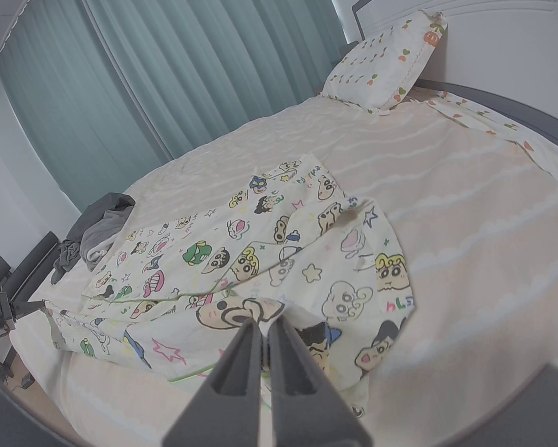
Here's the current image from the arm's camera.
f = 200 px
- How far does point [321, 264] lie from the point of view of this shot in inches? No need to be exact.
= 9
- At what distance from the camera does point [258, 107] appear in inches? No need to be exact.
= 56
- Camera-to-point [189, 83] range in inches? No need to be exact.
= 49
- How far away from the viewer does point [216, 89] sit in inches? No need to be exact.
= 51
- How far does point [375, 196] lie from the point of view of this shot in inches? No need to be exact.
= 11
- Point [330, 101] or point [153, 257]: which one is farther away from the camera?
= point [330, 101]
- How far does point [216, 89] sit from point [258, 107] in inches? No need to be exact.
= 14
